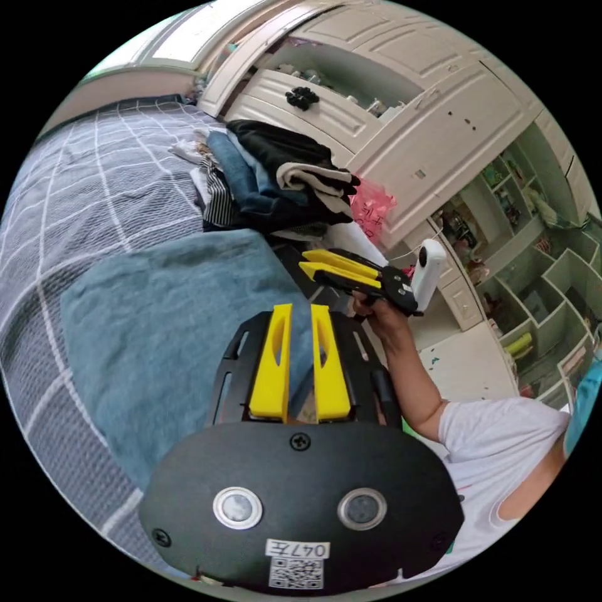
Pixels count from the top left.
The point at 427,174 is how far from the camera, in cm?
roughly 54 centimetres
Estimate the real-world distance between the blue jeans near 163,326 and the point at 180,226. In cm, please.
roughly 23 centimetres
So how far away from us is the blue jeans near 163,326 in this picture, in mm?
roughly 154 millimetres
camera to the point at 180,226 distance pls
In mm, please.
roughly 274 millimetres
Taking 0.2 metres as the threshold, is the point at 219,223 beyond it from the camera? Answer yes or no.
yes
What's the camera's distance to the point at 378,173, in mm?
roughly 630 millimetres
